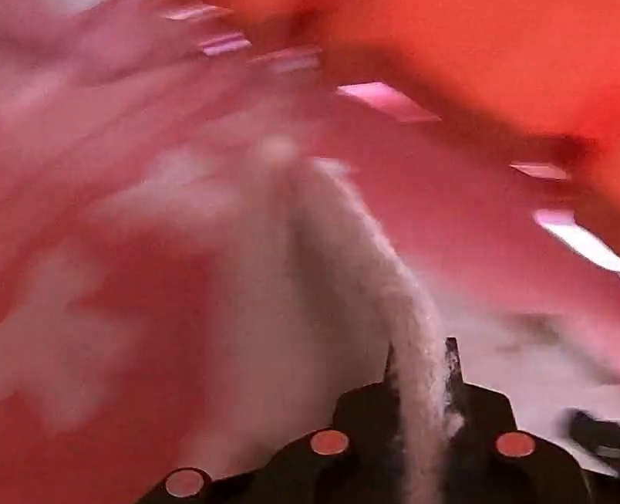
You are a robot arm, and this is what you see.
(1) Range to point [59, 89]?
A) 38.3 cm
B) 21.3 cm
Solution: A
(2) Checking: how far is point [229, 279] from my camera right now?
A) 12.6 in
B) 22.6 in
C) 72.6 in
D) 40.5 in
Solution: A
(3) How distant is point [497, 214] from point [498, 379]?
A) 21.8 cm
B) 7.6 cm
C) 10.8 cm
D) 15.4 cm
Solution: A
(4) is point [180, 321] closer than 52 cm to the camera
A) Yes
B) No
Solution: A
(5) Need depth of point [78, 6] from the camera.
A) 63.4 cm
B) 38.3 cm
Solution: B
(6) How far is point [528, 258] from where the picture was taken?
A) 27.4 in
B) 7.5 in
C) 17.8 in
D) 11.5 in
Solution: C
